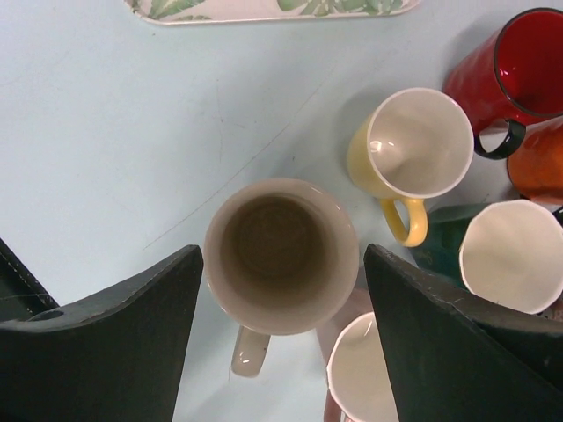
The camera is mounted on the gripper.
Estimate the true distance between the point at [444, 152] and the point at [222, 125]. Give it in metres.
Approx. 0.205m.
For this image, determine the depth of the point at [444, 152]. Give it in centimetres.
Approx. 27.7cm.
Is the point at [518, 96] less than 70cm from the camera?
Yes.
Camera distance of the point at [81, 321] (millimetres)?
Approx. 70mm.
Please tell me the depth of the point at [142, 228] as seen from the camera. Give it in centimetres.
Approx. 33.3cm.
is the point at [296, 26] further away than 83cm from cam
No.
